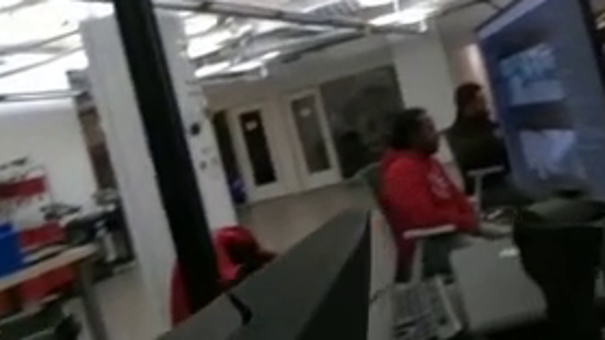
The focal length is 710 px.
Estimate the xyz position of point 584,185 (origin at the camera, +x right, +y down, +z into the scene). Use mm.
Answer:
(475, 28, 1137)

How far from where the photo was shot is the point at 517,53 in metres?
1.32

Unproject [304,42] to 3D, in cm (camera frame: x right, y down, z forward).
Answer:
(2.8, -98.3, 542.8)

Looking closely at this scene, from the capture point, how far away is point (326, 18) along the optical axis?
17.633ft

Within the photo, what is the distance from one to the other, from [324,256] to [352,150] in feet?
17.60

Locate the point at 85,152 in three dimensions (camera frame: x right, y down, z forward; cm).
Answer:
(-162.8, -14.7, 575.2)

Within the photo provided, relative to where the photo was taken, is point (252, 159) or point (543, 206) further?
point (252, 159)

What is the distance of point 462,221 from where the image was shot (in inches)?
127.65

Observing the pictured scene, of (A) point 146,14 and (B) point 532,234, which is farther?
(A) point 146,14

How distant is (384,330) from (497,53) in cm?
63.5

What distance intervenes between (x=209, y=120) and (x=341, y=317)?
493.0 centimetres

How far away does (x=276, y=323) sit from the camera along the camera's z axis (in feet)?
0.23

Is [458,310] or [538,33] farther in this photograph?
[458,310]

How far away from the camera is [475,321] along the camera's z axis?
3.970 ft

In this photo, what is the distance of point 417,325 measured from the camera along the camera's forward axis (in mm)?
1398

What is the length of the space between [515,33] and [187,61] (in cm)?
374.6

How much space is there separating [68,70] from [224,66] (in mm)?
1137

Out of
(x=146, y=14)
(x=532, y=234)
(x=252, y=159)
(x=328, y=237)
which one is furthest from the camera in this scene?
(x=252, y=159)

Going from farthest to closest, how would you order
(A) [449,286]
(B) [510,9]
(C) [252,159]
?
(C) [252,159], (A) [449,286], (B) [510,9]

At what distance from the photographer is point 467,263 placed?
5.284ft

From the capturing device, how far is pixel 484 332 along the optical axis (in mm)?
1178

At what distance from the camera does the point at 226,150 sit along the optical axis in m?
5.46

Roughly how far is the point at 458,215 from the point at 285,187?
2330mm
